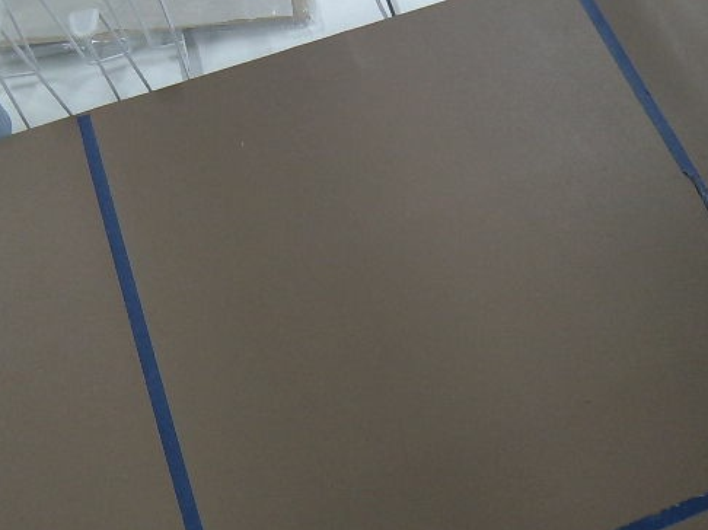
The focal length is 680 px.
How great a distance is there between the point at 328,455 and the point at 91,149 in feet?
0.921

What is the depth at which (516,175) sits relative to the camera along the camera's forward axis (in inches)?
19.38

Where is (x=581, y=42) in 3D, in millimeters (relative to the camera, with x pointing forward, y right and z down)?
(530, 177, -173)

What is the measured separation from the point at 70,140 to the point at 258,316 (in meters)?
0.198

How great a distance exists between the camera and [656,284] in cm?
46.7

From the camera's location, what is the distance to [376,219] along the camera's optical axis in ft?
1.578

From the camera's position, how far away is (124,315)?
0.457 meters

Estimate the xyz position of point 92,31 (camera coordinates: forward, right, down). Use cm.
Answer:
(45.5, -17.8, -15.9)

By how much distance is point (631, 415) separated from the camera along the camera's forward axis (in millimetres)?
439

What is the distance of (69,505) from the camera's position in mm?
416

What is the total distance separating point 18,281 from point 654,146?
46.5cm

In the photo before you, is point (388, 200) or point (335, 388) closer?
point (335, 388)

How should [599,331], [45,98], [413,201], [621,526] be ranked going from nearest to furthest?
[621,526] → [599,331] → [413,201] → [45,98]

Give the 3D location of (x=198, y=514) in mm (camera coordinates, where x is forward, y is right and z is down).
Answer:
(417, -96, 154)

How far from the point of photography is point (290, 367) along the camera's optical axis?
44.6cm

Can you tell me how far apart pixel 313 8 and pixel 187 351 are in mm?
369

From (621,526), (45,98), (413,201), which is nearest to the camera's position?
(621,526)

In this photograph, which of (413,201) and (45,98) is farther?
(45,98)

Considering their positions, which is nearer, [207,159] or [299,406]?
[299,406]

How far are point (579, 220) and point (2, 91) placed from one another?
0.482 metres

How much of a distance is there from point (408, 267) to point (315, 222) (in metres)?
0.073

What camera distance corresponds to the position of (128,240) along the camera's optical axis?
47.4 cm

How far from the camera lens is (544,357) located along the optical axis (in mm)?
450
